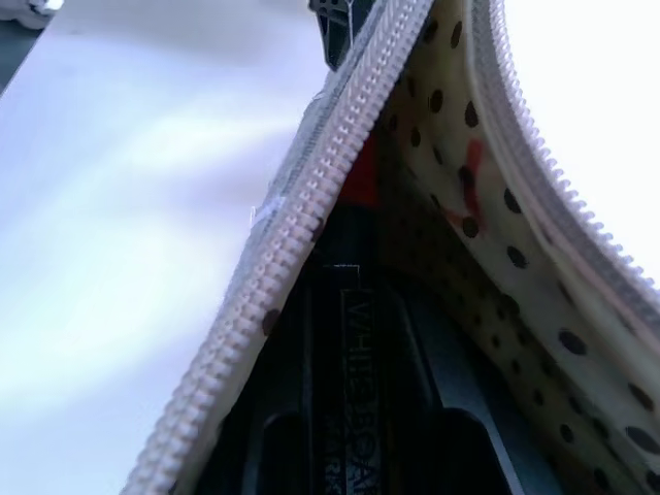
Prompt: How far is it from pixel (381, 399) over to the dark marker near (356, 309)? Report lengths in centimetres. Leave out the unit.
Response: 1.7

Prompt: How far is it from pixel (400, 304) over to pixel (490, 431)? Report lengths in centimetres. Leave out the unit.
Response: 2.5

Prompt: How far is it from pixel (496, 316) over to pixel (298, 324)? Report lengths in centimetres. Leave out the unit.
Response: 3.5

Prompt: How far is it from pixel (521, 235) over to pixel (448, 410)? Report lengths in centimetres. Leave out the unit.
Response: 2.8

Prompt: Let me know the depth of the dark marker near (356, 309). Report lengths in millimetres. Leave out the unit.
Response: 78

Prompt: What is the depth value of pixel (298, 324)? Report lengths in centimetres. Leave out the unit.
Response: 7.0

